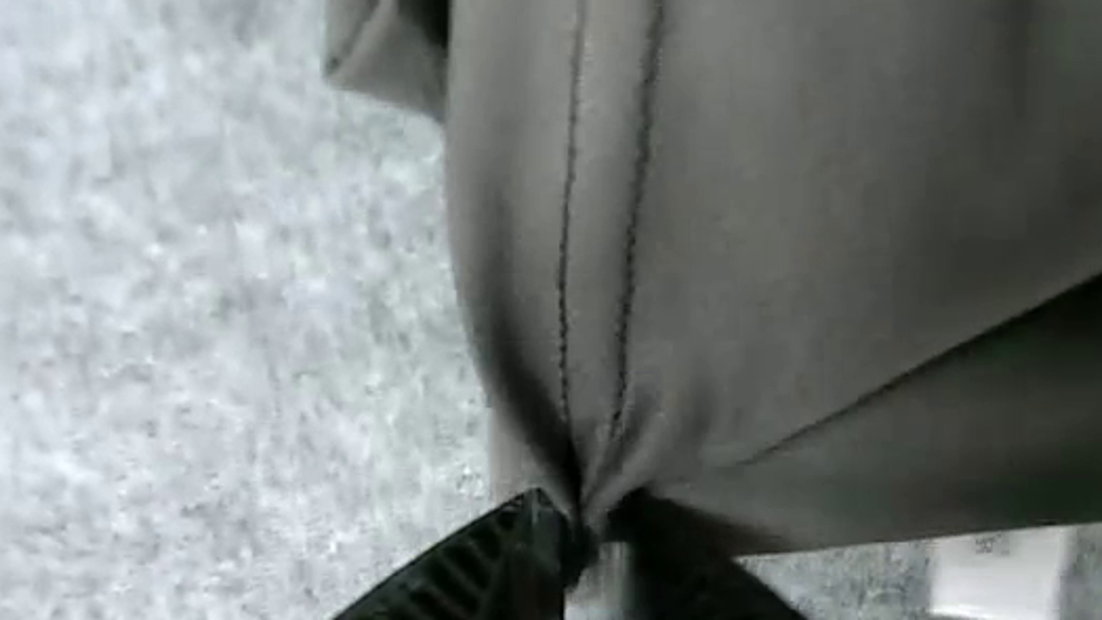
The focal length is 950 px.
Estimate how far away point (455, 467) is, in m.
0.130
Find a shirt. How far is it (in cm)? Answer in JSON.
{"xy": [833, 186], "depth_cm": 10.8}
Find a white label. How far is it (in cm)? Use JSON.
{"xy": [995, 579], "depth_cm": 13.8}
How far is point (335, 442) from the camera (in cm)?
12.8
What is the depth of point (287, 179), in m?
0.113
